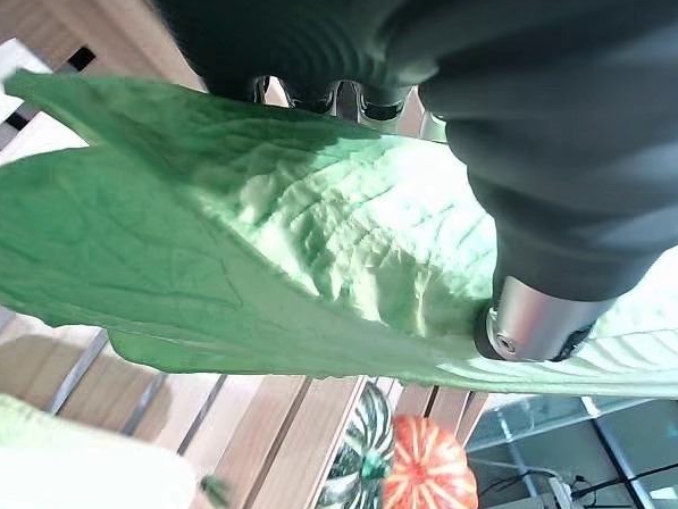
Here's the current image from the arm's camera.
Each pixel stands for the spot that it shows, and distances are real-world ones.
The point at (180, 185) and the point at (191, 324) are 43 mm apart.
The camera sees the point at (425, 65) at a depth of 58 mm.
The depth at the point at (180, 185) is 94 mm.
